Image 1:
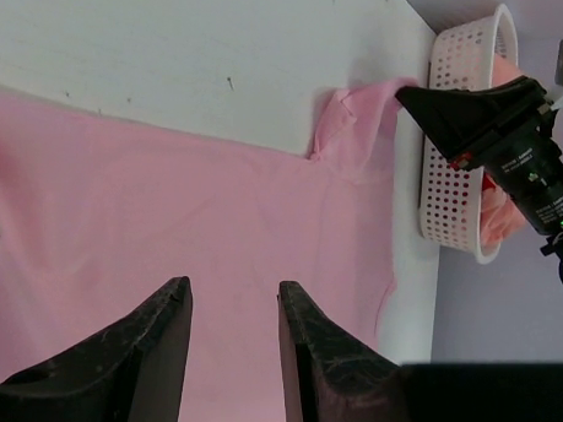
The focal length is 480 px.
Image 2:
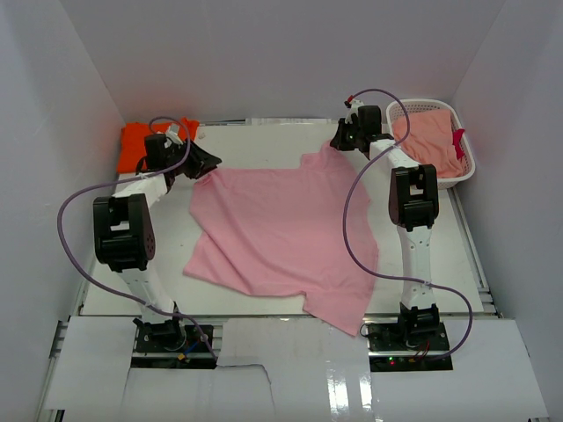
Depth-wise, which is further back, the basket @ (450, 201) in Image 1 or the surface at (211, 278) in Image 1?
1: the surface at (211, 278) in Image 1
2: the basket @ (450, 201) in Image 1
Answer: 2
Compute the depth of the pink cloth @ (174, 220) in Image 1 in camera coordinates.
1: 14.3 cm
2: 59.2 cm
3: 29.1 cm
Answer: 3
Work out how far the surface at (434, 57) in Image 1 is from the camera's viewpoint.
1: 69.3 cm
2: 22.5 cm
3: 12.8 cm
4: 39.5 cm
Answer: 1
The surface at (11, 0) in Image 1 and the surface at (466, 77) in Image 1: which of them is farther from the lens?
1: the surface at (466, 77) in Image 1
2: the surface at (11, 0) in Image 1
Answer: 1
